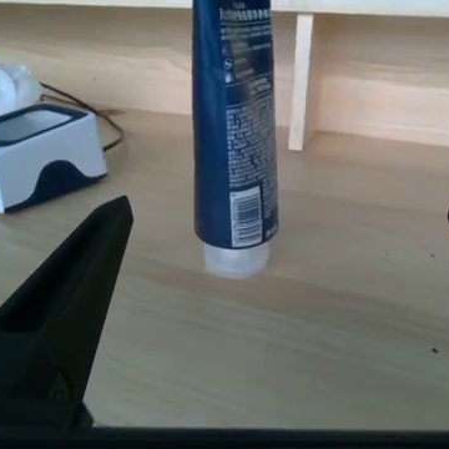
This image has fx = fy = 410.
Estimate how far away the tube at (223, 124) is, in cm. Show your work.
Real span ≈ 4.7 cm
Opposite edges: (194, 125), (275, 123)
Apparent span = sqrt((275 - 194)^2 + (125 - 123)^2) = 81 px
Depth = focal length * real span / apparent span = 410 * 4.7 / 81 = 23.8 cm
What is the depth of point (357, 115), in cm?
53.3
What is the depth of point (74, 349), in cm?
8.0
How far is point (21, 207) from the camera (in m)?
0.353
